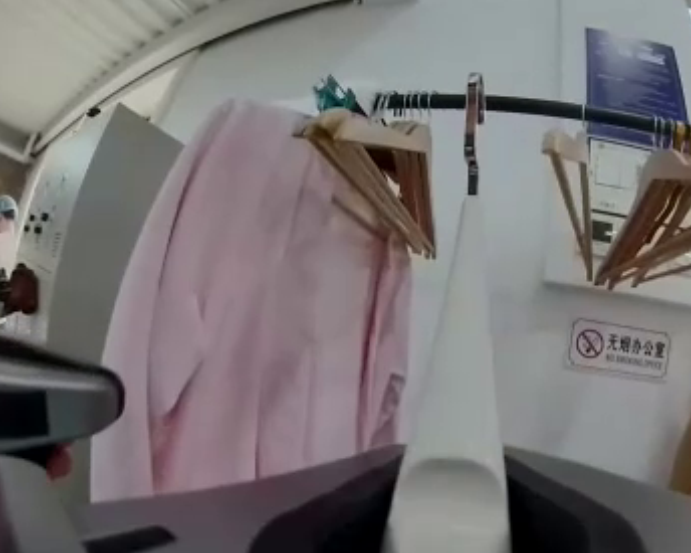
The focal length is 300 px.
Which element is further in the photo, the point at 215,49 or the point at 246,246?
the point at 215,49

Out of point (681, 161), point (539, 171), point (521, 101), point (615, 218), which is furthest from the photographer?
point (539, 171)

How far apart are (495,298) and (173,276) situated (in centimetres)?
60.8

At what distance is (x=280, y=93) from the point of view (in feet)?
3.77

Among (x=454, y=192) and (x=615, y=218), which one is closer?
(x=615, y=218)

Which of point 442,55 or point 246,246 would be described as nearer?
point 246,246

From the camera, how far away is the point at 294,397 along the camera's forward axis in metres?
0.34

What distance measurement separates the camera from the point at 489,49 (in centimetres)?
77.5

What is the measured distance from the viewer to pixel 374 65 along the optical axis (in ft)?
3.16

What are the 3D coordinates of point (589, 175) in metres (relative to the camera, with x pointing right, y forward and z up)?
(0.547, 0.540, 0.253)

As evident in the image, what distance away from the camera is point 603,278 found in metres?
0.42

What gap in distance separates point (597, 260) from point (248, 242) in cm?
65.3

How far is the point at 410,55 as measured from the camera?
2.969 feet

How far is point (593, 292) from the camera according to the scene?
521 mm

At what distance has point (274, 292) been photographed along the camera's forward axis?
33.1cm

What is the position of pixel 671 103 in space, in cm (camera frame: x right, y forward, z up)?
(82.9, 45.4, 51.4)

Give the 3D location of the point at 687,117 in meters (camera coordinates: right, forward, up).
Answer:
(0.865, 0.429, 0.472)

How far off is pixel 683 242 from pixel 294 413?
0.51m

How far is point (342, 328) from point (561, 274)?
0.49 metres

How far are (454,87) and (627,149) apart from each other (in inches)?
20.73

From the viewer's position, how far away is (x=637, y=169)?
48.8 cm

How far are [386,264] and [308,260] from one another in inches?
7.55

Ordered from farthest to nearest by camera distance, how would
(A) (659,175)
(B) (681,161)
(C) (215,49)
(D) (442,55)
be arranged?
(C) (215,49)
(D) (442,55)
(A) (659,175)
(B) (681,161)
